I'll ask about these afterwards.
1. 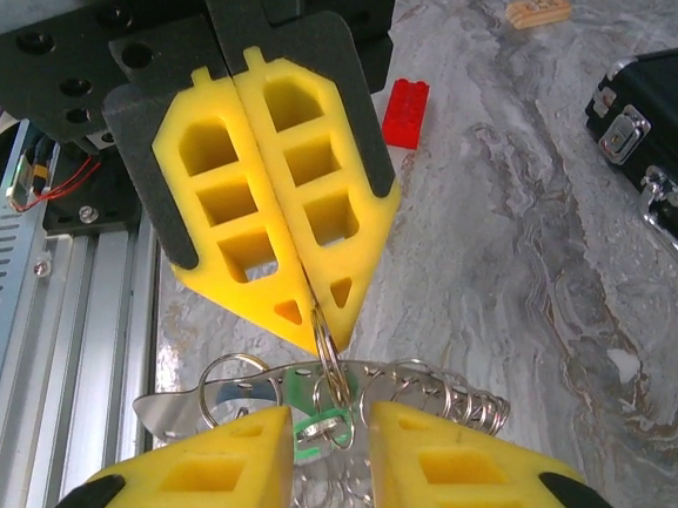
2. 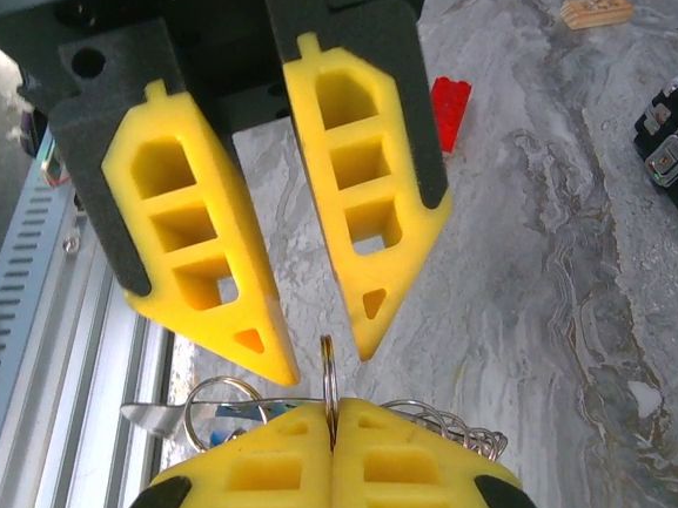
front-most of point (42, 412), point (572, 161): point (42, 412)
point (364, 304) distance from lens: 10 cm
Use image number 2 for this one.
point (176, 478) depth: 6 cm
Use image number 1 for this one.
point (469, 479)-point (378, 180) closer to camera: point (469, 479)
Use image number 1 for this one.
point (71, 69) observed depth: 10 cm
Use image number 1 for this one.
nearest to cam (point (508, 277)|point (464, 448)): point (464, 448)
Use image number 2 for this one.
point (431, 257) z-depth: 33 cm
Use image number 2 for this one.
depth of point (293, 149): 38 cm
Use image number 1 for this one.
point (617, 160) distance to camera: 36 cm
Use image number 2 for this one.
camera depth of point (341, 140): 9 cm
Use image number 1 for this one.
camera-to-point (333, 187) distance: 10 cm
